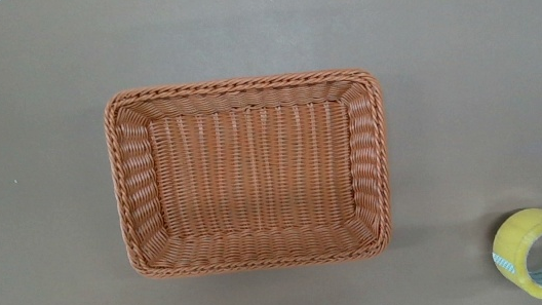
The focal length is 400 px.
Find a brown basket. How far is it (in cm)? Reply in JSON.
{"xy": [245, 173], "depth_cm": 55.4}
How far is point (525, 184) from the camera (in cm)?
57.0
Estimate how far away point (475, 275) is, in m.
0.591
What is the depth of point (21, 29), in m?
0.518
